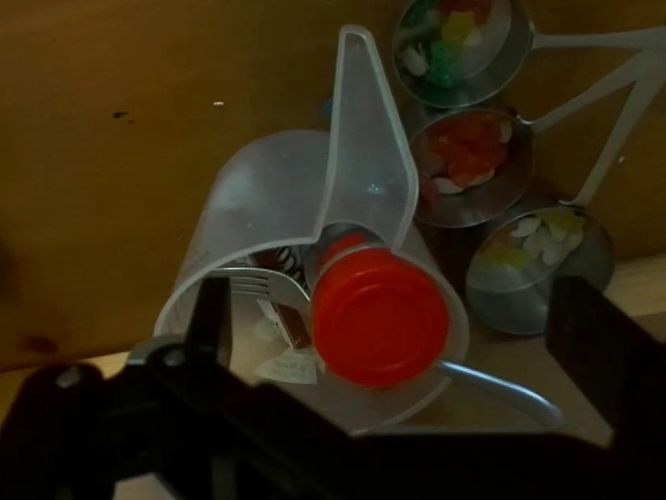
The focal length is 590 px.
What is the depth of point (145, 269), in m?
0.391
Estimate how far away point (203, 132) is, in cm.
33.3
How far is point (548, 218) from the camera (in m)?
0.364
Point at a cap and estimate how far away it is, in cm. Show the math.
Location: (379, 302)
Edges: (316, 284), (437, 356)
Apparent size = sqrt((437 - 316)**2 + (356 - 284)**2) = 141 px
Real size ~ 5.6 cm
Distance = focal length * real size / apparent size = 590 * 5.6 / 141 = 23.4 cm
